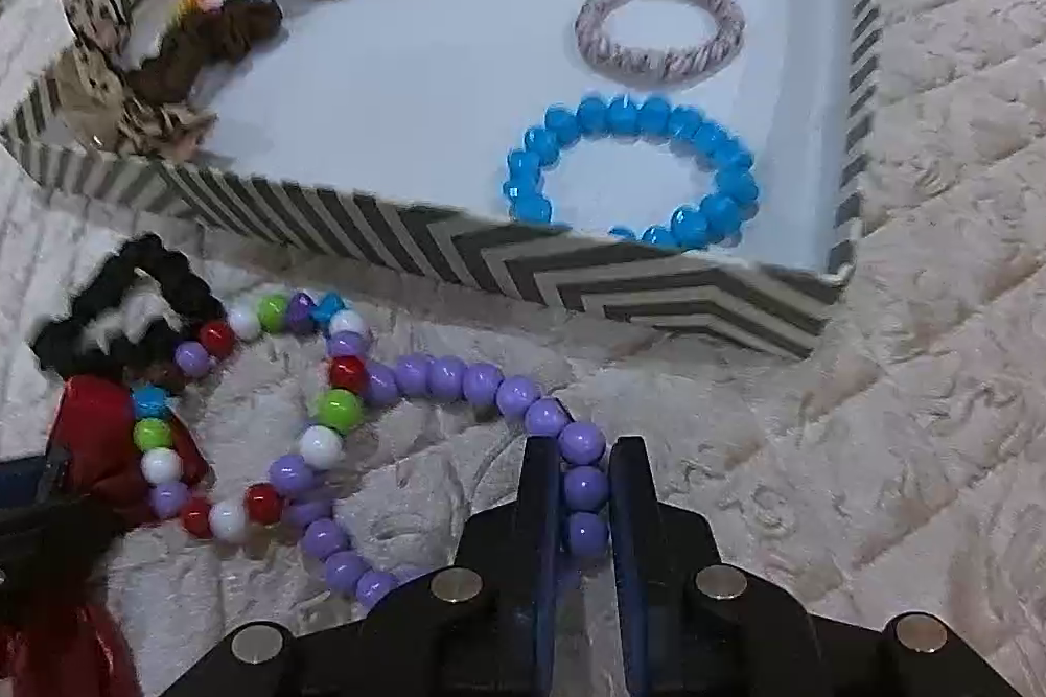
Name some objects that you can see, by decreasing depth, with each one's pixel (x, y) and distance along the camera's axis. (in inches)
- black scrunchie: [59, 347]; 6.3 in
- multicolored bead bracelet: [720, 215]; 6.1 in
- multicolored bead bracelet: [295, 493]; 5.0 in

